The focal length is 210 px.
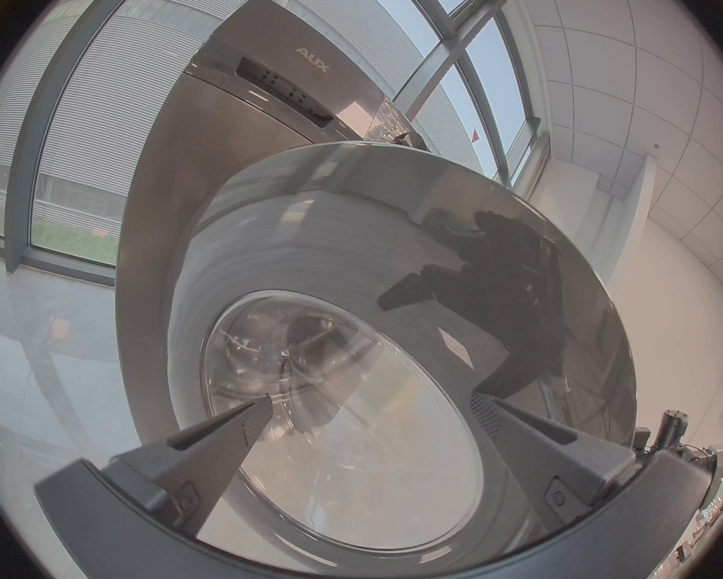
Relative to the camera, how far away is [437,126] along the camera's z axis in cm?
111.6

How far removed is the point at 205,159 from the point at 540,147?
313.7 cm

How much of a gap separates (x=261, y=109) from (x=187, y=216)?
13.9cm

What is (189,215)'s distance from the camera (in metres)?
0.186

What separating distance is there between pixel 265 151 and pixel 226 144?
43 mm

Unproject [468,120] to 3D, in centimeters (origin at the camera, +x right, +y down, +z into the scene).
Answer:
(81.0, -130.1, 123.9)

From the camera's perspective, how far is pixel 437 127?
1124 millimetres

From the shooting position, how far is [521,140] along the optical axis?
5.507ft

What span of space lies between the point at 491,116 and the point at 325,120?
1.976m

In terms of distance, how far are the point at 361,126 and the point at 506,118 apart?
234.8 cm

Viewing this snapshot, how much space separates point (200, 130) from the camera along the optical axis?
0.146 m

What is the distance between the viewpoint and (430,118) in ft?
3.465

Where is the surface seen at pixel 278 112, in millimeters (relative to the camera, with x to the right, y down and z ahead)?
(-90, -188, 175)

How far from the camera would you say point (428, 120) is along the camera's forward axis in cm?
105.7

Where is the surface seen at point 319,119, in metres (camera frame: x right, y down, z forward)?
(-0.050, -0.195, 0.200)

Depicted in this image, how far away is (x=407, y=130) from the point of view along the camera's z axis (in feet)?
0.860

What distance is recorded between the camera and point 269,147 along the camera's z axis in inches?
7.65
